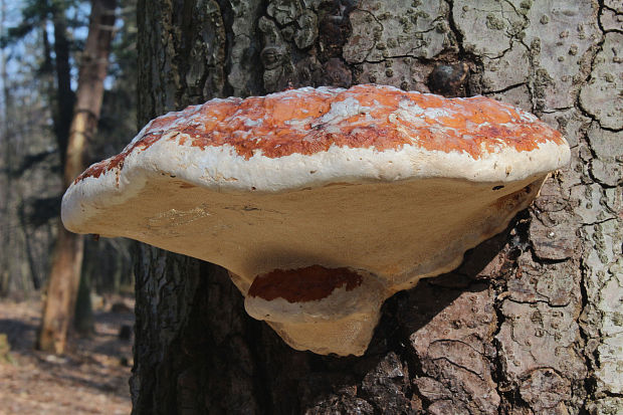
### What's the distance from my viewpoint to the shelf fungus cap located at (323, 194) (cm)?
37.2 cm or so.

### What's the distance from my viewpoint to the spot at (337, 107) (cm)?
38.1 cm or so.

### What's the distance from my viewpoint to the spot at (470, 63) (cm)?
50.4 cm or so.

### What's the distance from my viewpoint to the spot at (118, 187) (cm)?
38.5 cm or so.

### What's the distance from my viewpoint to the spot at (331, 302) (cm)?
46.9 cm or so.

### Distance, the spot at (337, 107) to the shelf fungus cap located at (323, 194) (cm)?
They're about 4.2 cm apart.

